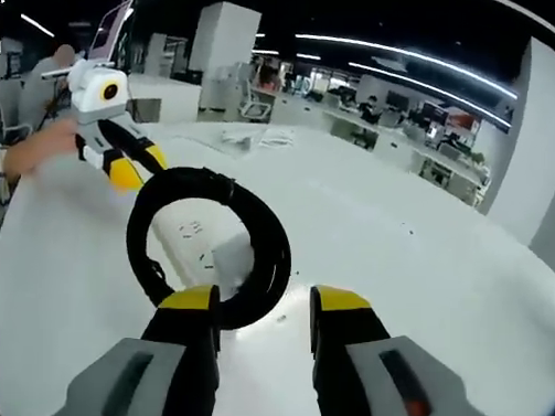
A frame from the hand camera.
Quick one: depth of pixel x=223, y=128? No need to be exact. 70 cm
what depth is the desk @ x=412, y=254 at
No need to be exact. 35 cm
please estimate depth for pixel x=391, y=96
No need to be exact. 434 cm
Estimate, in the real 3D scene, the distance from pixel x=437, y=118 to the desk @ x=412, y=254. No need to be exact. 505 cm
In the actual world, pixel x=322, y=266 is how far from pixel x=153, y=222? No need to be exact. 22 cm
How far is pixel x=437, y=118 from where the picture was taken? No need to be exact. 380 cm
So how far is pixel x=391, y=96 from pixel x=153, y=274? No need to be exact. 556 cm
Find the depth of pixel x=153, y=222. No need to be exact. 26 cm
